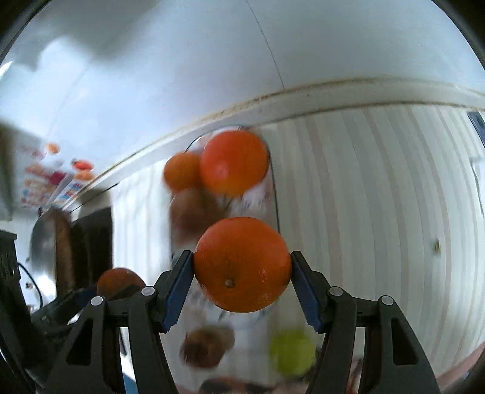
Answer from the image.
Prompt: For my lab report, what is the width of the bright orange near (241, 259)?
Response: 54 mm

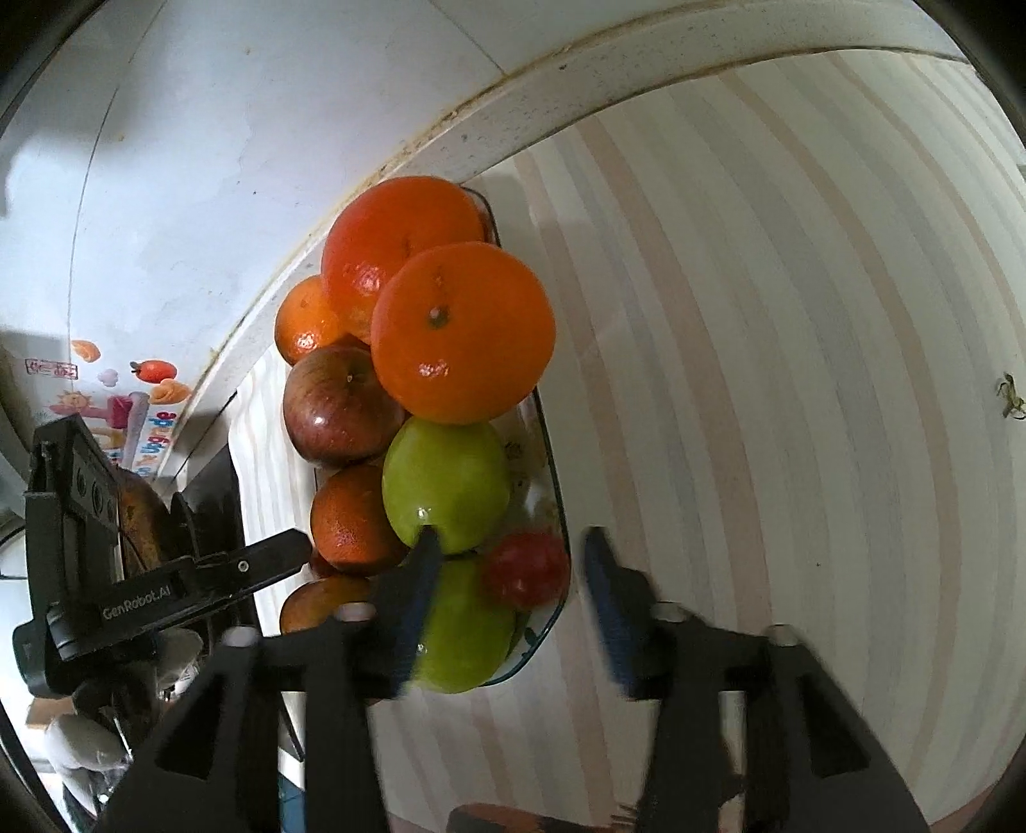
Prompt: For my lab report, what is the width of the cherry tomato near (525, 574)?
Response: 31 mm

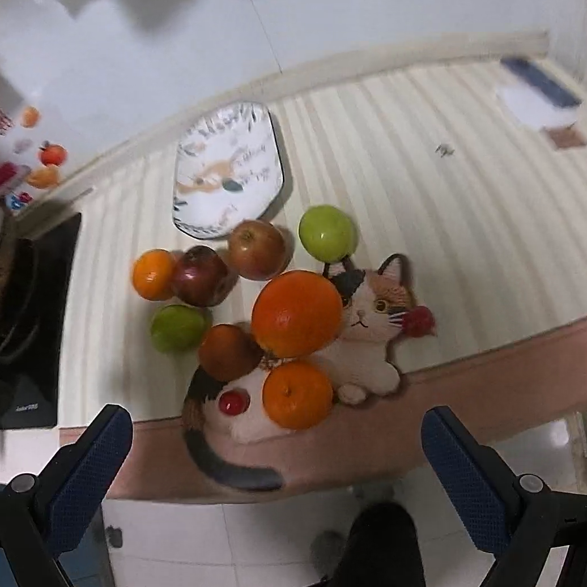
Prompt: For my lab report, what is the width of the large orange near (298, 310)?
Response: 80 mm

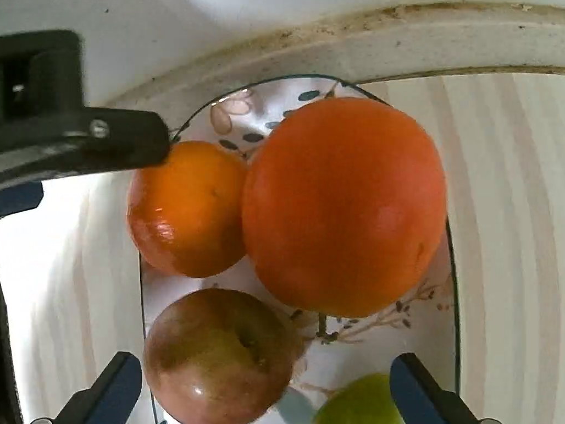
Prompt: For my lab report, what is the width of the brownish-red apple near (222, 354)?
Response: 58 mm

